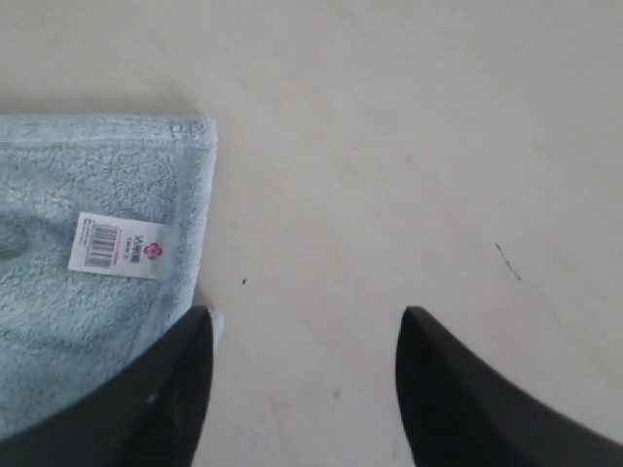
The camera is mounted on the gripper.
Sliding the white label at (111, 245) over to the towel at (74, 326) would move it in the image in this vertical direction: down.
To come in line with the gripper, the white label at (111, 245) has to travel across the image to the right.
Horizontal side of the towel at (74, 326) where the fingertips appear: right
